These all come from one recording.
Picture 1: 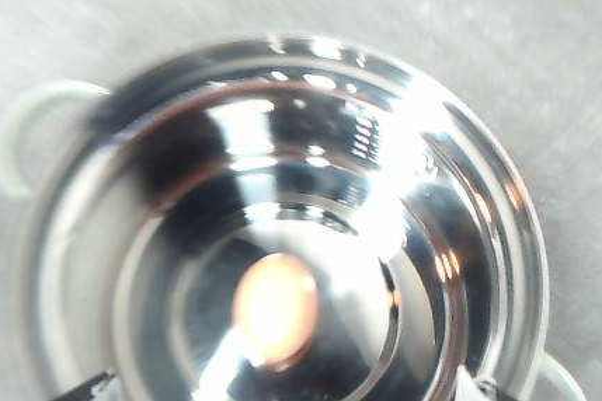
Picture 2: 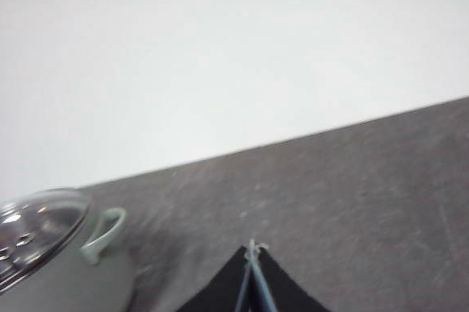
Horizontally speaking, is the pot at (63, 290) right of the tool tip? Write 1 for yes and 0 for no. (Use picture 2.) 0
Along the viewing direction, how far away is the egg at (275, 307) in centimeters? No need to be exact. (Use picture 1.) 36
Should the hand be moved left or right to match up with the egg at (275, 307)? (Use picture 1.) left
